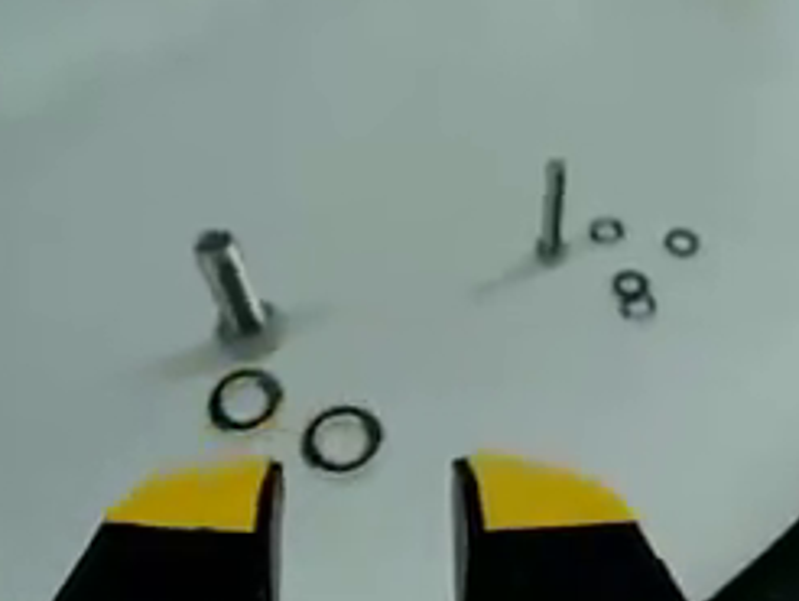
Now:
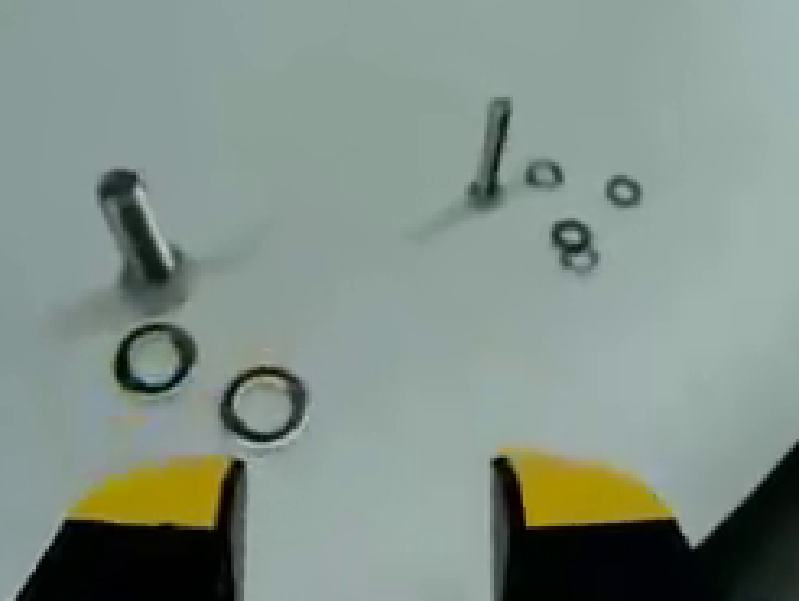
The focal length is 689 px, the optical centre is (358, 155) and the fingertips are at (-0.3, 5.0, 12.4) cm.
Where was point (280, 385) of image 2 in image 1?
[357, 422]
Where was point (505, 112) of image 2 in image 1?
[560, 170]
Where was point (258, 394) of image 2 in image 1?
[336, 430]
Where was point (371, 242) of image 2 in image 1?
[445, 296]
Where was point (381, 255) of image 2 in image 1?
[454, 307]
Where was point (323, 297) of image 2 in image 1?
[400, 347]
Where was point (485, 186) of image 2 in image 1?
[550, 243]
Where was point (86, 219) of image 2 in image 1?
[183, 277]
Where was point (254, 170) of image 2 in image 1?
[339, 234]
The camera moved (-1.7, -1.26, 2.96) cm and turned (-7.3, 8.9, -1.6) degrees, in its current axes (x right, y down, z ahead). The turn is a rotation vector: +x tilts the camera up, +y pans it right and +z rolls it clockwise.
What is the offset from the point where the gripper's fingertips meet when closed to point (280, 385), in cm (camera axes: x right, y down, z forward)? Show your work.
Match in image 1: (357, 422)
Lens distortion: too large to triangulate
Estimated depth: about 26.3 cm
Right of the camera: about -3.1 cm
Down from the camera: about 9.2 cm
Offset = (right, down, depth) - fingertips = (-3.1, 9.2, 26.3) - (-0.3, 5.0, 12.4) = (-2.8, 4.2, 13.9) cm
Would the fingertips close on that exact spot? no
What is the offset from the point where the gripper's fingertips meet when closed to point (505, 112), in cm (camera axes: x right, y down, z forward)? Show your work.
Match in image 1: (560, 170)
Lens distortion: too large to triangulate
Estimated depth: about 28.6 cm
Right of the camera = (x - centre x) * depth / focal length = (505 - 358) * 28.6 / 689 = 6.1 cm
Down from the camera = (y - centre y) * depth / focal length = (112 - 155) * 28.6 / 689 = -1.8 cm
Offset = (right, down, depth) - fingertips = (6.1, -1.8, 28.6) - (-0.3, 5.0, 12.4) = (6.4, -6.8, 16.2) cm
Would the fingertips close on that exact spot? no
